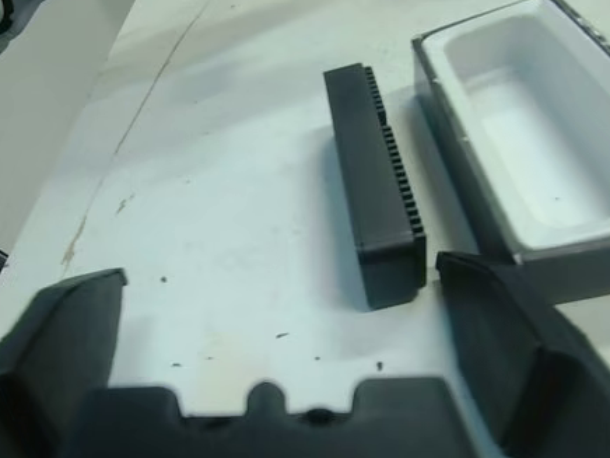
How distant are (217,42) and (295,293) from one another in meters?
0.204

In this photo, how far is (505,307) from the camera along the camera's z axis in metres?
0.086

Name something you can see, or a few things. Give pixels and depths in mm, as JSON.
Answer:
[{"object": "box", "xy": [551, 137], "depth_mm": 140}]

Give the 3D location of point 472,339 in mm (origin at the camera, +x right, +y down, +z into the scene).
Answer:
(40, 27, 100)

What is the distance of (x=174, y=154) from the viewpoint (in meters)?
0.210

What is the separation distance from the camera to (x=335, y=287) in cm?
13.1

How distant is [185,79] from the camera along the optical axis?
0.259 meters

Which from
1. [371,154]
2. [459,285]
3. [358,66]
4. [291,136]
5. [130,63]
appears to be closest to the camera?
[459,285]

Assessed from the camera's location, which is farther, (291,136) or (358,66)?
(291,136)

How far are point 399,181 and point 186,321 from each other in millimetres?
83

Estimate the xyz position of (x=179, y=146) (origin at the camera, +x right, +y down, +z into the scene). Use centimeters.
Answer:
(-6.3, -4.1, 21.3)

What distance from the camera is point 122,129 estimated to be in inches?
9.63

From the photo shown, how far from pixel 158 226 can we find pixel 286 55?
0.120m

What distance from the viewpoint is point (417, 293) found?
11.9cm

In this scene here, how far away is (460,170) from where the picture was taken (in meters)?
0.129

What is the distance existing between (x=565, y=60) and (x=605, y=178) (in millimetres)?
40

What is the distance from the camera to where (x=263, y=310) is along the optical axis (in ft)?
0.437

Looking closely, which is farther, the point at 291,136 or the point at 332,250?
the point at 291,136
